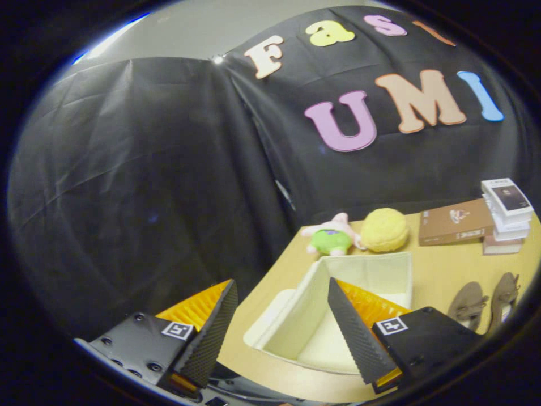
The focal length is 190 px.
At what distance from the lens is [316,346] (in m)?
0.274

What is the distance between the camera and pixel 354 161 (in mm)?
834

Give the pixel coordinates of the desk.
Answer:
(443, 266)

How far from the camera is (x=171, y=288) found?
18.77 inches

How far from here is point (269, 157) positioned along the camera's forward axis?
1064mm

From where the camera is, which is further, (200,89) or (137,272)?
(200,89)

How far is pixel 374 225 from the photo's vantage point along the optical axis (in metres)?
0.518

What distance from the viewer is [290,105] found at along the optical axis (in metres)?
0.875

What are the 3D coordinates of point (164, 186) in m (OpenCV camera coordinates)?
(-0.361, -0.066, 0.559)

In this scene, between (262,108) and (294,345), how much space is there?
1186 mm

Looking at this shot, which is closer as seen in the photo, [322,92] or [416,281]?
[416,281]

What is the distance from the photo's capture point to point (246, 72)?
2.938 feet

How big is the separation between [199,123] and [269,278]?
792 millimetres

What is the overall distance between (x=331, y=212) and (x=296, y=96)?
2.547ft

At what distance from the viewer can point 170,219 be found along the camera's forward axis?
555mm

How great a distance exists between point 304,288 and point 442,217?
548 mm

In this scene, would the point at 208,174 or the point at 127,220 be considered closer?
the point at 127,220

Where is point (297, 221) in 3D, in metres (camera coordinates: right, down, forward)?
(0.172, 0.136, 1.188)
